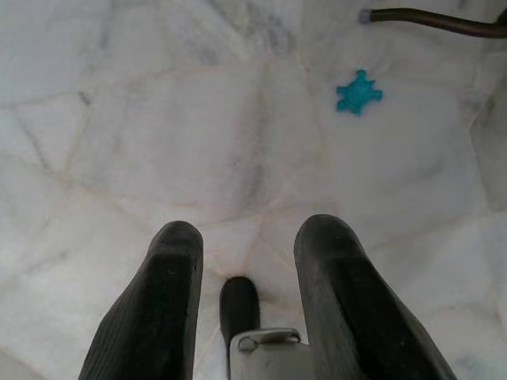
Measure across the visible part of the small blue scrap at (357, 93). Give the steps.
Actual size ≈ 9.3 cm
Endpoints: (336, 109), (374, 81)
Size in the image = sqrt((374 - 336)^2 + (109 - 81)^2) = 47 px
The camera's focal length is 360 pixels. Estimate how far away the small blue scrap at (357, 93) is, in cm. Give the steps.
Depth = focal length * actual size / size in the image = 360 * 9.3 / 47 = 71.2 cm
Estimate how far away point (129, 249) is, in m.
0.649
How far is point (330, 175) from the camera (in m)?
0.667
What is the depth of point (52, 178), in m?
0.665
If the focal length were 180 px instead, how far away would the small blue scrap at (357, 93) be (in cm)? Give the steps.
Depth = focal length * actual size / size in the image = 180 * 9.3 / 47 = 35.6 cm
